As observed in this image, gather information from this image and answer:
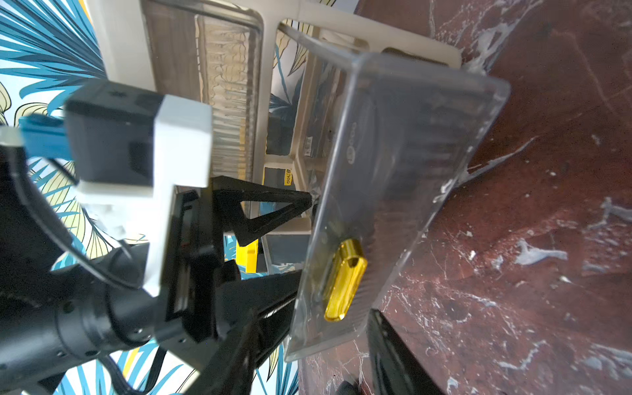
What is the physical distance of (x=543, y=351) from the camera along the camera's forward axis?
0.428 ft

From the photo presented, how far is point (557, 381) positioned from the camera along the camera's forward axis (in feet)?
0.409

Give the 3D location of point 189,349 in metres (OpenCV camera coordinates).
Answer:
(-0.061, 0.073, 0.111)

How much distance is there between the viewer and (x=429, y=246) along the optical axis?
21.2 cm

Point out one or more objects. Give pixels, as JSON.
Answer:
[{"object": "clear plastic drawer", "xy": [410, 144]}]

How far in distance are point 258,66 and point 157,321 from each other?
0.511 feet

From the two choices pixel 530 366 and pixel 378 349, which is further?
pixel 530 366

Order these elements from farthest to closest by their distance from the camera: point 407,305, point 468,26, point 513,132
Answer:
1. point 407,305
2. point 468,26
3. point 513,132

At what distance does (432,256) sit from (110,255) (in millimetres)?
248

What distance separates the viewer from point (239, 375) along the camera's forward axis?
0.075 m

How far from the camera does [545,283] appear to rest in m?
0.130

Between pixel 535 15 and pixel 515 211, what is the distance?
11.7 cm

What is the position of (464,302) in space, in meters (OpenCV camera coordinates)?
(0.123, 0.081, 0.177)

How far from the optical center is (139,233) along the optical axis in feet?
0.351

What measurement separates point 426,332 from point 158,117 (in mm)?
259

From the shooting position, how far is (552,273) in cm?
12.8

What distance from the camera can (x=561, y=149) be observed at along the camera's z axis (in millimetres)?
127

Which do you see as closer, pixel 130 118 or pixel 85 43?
pixel 130 118
